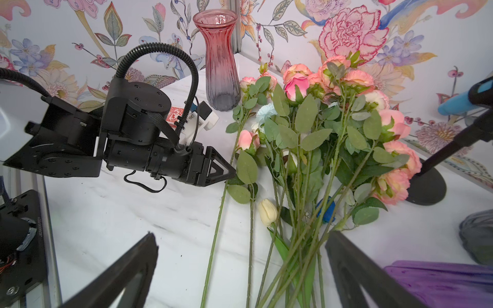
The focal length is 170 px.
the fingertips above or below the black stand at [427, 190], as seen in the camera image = below
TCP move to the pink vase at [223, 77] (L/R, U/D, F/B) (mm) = left by 49, then up by 40, then forward by 416
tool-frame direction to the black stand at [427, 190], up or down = down
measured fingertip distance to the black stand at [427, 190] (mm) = 445
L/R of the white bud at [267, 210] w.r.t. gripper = right
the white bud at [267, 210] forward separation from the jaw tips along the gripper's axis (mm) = 169
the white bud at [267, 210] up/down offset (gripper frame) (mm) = down by 145
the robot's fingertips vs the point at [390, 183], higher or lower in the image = lower
